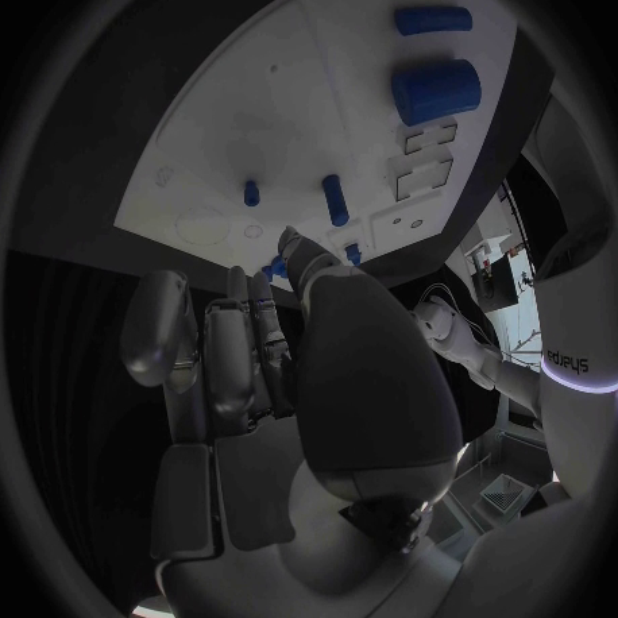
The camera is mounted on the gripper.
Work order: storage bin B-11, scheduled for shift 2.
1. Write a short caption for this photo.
Robot hand near blue cylinders
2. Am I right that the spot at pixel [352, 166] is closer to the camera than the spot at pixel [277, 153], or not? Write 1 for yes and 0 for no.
0
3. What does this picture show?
A dark gray robotic hand is seen up close beside a white surface holding several blue cylindrical pieces, with other robot parts in the background.
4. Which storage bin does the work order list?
The work order lists storage bin B-11.
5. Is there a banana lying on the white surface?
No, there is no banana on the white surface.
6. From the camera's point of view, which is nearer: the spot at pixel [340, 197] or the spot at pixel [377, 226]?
the spot at pixel [340, 197]
